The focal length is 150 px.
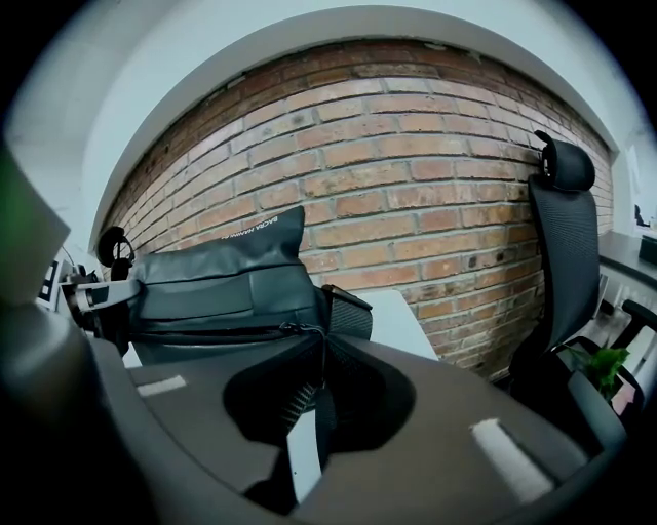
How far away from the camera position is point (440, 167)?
10.93 inches

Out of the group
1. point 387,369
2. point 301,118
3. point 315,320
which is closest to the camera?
point 387,369

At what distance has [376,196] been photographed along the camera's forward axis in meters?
0.32

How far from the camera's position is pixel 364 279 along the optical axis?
37.4 cm

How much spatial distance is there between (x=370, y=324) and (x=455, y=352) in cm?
55.9

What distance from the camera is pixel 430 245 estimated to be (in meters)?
0.33

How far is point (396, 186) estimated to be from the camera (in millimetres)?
307

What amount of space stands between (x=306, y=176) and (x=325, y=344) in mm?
342

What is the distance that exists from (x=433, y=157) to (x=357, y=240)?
0.879ft

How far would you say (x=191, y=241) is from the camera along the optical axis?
42.4 centimetres

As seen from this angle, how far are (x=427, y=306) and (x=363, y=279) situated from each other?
197 millimetres

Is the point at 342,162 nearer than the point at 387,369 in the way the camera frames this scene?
No

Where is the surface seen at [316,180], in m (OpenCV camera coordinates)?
(-0.027, -0.181, 0.328)

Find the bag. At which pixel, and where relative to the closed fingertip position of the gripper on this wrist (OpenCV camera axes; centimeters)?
[221,293], offset (-9.5, -2.1, 2.1)

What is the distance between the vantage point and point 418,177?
294 mm

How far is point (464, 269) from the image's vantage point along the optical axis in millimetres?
328

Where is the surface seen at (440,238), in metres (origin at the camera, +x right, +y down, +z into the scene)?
(0.268, -0.053, 0.320)

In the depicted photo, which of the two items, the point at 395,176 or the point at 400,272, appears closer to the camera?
the point at 395,176
